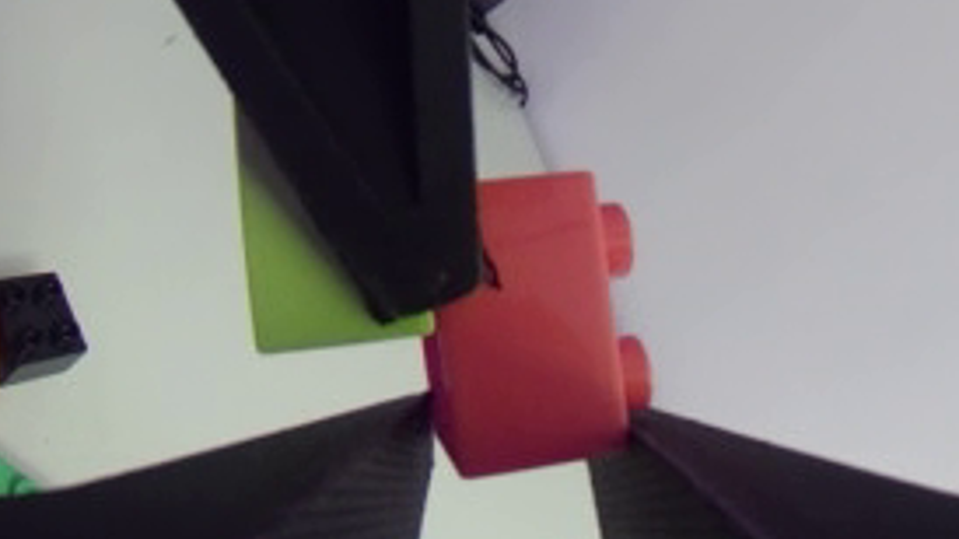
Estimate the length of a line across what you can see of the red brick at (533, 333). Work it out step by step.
Real size ≈ 3.6 cm
Edges: (512, 176), (551, 464)
Size in pixels = sqrt((551 - 512)^2 + (464 - 176)^2) = 291 px
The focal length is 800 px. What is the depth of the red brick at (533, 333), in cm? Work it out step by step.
Depth = focal length * real size / size in pixels = 800 * 3.6 / 291 = 9.9 cm
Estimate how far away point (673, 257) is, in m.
0.755
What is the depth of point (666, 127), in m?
0.809
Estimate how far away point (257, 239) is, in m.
0.076
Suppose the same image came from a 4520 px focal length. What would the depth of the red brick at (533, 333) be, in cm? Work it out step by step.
Depth = focal length * real size / size in pixels = 4520 * 3.6 / 291 = 55.9 cm
